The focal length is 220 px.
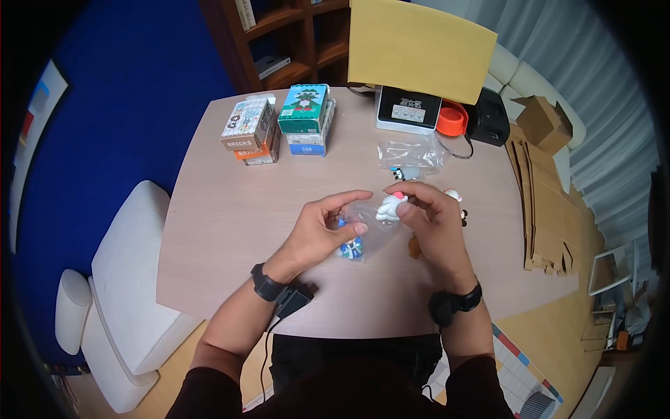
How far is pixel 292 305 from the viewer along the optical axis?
1.036 ft

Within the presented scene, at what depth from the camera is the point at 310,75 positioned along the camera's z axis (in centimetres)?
101.6

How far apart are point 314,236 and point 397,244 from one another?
19.9 centimetres

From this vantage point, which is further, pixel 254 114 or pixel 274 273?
pixel 254 114

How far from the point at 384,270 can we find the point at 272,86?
1080 millimetres

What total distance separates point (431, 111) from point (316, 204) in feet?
1.21

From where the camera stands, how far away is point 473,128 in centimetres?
45.8

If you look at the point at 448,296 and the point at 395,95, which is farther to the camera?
the point at 395,95

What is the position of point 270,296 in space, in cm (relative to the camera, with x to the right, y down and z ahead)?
(-10.5, 12.1, 31.0)

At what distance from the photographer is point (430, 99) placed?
40.5 centimetres

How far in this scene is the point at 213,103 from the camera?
54.4 centimetres

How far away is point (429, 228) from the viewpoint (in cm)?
24.0

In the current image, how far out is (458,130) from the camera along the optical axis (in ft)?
1.47

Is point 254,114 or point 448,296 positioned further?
point 254,114

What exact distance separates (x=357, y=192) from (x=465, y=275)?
0.649 feet

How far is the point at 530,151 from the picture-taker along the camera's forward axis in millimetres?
418

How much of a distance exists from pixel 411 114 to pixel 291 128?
28.5 cm

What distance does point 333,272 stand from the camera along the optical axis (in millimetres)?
401

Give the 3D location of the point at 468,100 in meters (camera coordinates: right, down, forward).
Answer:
(0.288, -0.262, 0.353)

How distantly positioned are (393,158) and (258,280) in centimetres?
36.1

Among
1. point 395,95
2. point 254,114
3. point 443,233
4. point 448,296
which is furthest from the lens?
point 395,95

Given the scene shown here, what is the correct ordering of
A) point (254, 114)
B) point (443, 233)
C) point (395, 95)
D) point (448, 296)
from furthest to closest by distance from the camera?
point (395, 95) > point (254, 114) > point (448, 296) > point (443, 233)

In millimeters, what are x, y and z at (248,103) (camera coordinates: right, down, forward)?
(-189, -247, 380)
